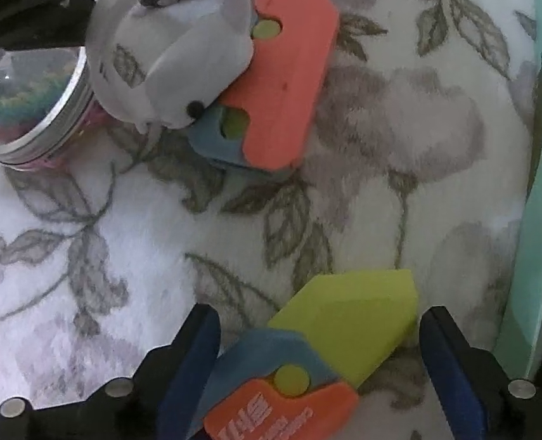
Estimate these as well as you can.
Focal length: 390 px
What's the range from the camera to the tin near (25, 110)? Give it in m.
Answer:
The tin near (25, 110) sits about 0.123 m away.
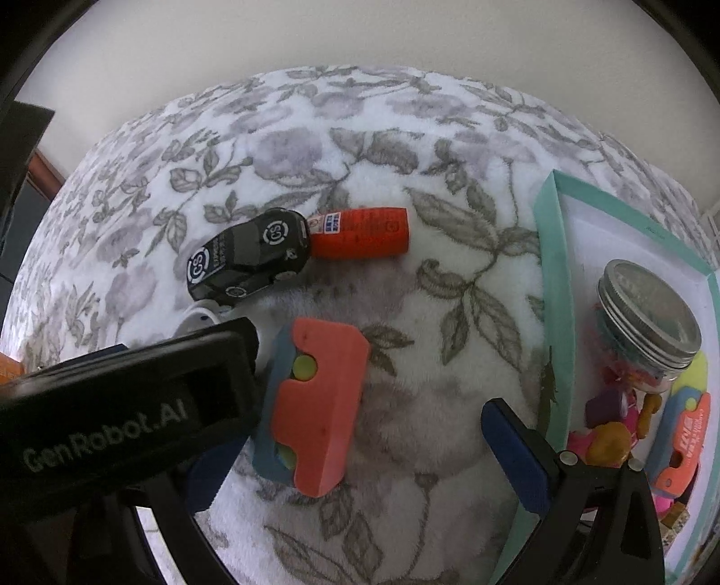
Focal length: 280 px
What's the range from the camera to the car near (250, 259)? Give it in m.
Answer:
The car near (250, 259) sits about 0.109 m away.
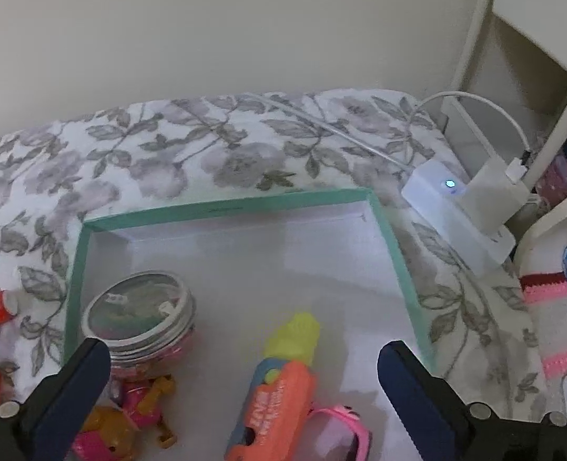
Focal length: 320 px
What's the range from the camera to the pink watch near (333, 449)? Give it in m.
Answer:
The pink watch near (333, 449) sits about 0.166 m away.
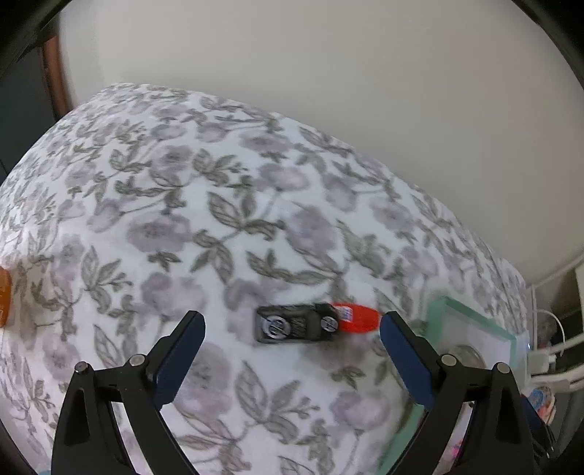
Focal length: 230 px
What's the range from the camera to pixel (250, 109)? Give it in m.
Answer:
Pixel (250, 109) sits about 0.341 m away.
